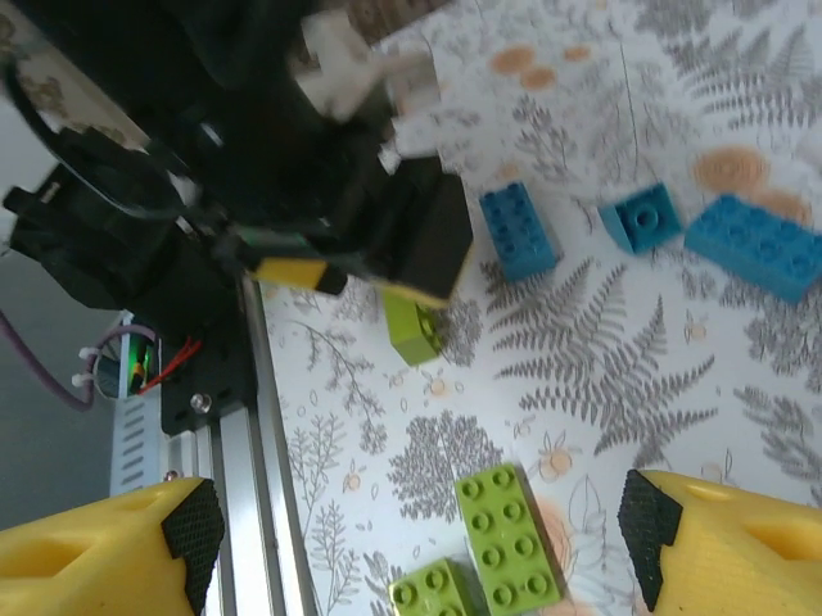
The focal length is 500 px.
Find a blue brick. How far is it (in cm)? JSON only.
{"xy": [760, 247], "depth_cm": 25.3}
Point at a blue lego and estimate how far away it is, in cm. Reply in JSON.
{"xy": [644, 221], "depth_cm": 28.9}
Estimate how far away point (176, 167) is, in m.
0.18
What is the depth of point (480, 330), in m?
0.31
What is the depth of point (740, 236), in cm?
25.6
